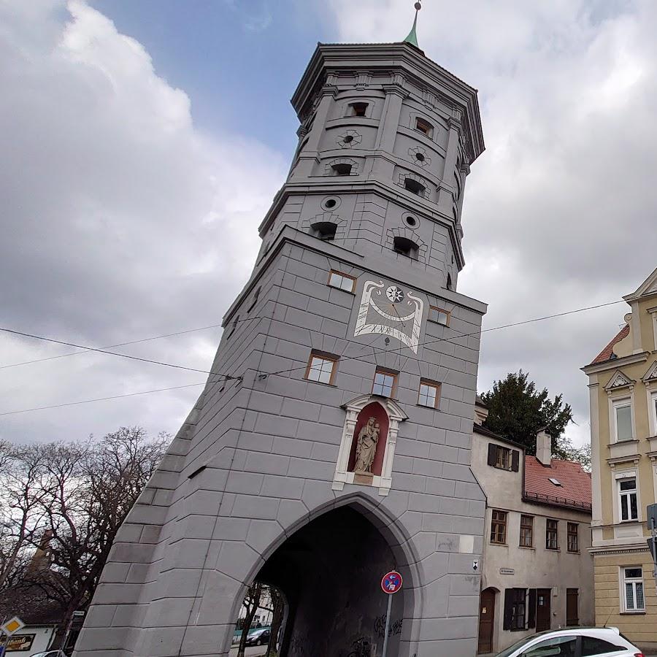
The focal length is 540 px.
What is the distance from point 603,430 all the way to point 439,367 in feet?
23.7

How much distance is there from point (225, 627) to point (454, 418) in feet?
29.5

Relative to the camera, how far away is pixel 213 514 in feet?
43.1

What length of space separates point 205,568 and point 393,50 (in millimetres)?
21194

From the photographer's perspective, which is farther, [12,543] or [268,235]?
[12,543]

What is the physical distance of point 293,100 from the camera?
86.9 ft

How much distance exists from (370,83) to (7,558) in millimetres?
30559

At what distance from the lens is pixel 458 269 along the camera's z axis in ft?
76.3

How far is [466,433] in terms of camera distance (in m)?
17.4

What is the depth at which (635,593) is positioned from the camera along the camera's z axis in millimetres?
17188

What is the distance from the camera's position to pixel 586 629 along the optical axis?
935cm

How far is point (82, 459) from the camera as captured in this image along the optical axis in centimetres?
3127

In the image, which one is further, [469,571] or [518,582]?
[518,582]

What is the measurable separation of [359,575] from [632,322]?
13702 mm

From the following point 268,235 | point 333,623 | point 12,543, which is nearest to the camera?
point 333,623

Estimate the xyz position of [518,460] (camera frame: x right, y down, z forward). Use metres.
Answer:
(7.75, 5.40, 22.05)

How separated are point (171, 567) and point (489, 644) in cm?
1294

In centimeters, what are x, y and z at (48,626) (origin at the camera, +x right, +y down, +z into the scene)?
(-2100, 2237, 4056)

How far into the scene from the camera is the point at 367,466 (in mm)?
15234

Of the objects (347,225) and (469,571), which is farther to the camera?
(347,225)

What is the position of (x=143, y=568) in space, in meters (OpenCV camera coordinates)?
(-5.33, 6.91, 15.59)

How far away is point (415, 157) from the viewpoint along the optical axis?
21.8 metres

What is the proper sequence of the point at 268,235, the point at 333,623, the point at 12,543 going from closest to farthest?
the point at 333,623, the point at 268,235, the point at 12,543
